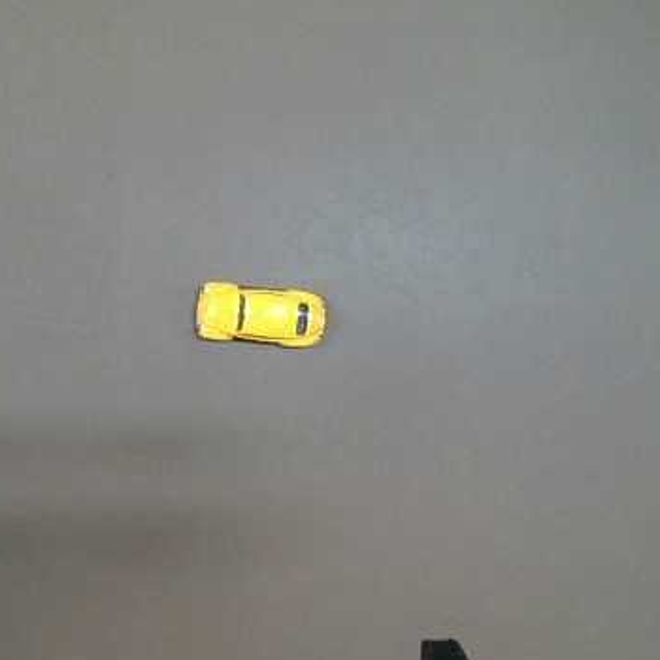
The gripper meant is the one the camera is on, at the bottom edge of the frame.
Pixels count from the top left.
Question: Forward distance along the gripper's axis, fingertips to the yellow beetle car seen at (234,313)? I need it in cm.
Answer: 43

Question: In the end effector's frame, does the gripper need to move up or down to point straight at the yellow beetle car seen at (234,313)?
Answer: up

